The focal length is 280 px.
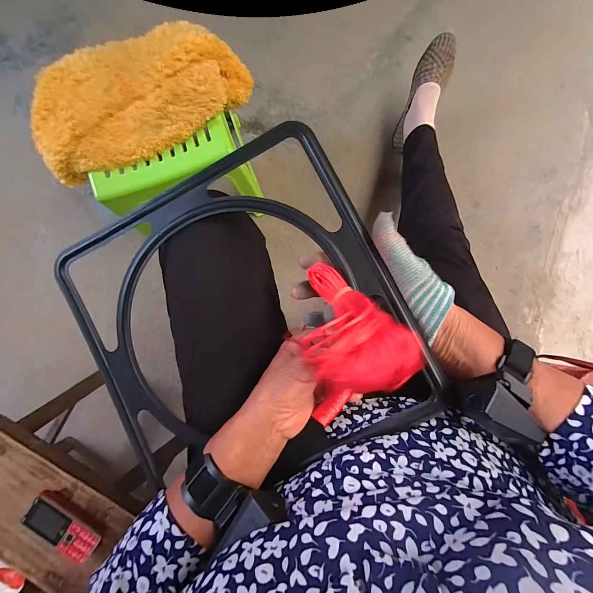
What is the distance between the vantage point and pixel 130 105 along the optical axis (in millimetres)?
499

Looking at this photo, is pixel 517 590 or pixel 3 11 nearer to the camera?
pixel 517 590

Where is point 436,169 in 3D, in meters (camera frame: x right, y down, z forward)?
(0.311, -0.282, 0.621)

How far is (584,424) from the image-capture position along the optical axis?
0.231 meters

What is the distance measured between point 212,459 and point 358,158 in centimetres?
82.9

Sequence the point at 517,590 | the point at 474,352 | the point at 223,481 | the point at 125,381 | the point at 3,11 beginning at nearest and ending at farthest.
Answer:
the point at 517,590 → the point at 223,481 → the point at 474,352 → the point at 125,381 → the point at 3,11

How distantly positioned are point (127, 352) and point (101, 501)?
1.221 ft

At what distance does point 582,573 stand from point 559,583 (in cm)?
1.7

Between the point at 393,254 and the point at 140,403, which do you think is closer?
the point at 393,254

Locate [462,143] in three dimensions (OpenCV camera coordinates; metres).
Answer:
(0.475, -0.439, 0.802)

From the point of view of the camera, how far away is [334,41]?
2.611 feet

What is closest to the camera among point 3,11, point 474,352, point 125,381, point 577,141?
point 474,352

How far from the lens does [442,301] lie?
25.9 cm

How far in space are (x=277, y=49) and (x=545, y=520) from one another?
1.053 meters

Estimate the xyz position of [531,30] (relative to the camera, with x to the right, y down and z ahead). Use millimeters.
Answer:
(682, -770, 811)

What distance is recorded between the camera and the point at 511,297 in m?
0.773

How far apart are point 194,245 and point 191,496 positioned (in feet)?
0.793

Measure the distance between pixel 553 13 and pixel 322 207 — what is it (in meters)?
0.878

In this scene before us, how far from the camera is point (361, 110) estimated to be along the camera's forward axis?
0.804m

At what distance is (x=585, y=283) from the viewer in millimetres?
776

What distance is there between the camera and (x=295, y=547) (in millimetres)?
184

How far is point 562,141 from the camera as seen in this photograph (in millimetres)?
779

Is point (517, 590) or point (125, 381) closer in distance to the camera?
point (517, 590)
